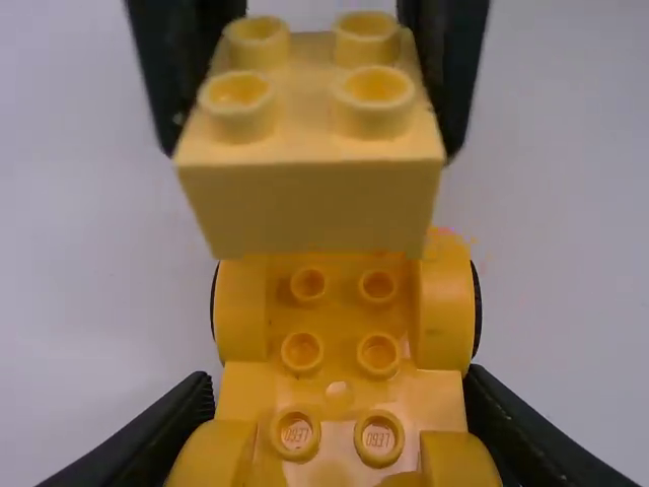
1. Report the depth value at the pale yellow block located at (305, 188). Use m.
0.049 m.
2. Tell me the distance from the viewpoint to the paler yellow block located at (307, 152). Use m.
0.047 m.
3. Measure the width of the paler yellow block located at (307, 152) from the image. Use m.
0.032 m.
